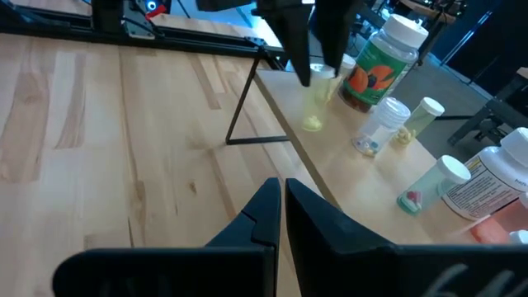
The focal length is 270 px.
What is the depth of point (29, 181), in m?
0.304
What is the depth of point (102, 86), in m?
0.448
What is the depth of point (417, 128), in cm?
32.4
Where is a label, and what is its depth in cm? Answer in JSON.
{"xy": [378, 71], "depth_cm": 32.8}
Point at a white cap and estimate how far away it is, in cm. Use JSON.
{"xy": [404, 30], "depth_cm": 30.2}
